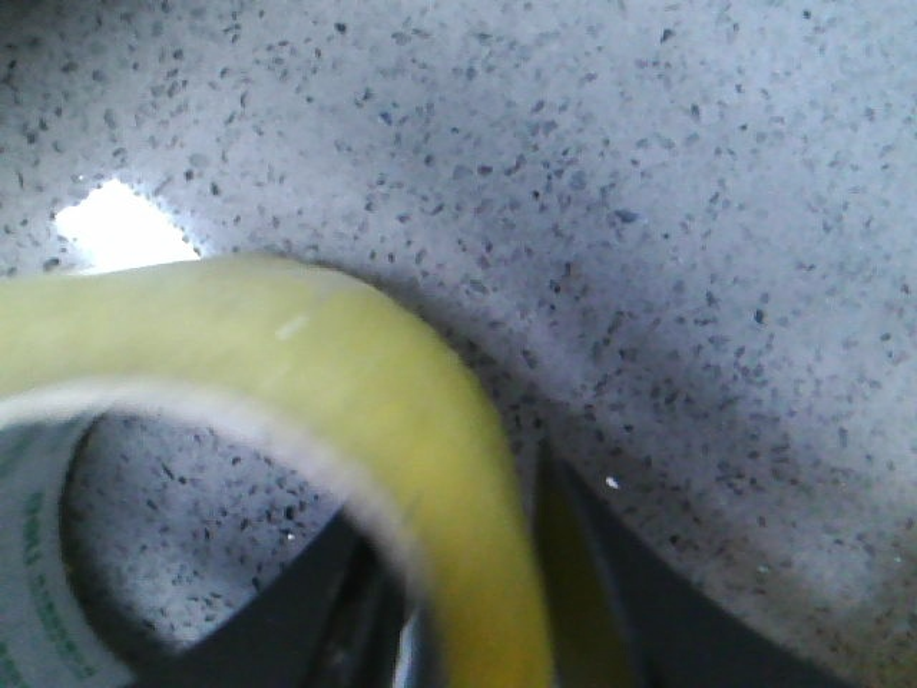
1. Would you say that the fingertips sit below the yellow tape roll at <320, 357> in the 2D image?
Yes.
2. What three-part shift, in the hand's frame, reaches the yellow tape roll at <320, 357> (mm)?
Left by 18 mm, up by 39 mm and back by 22 mm.
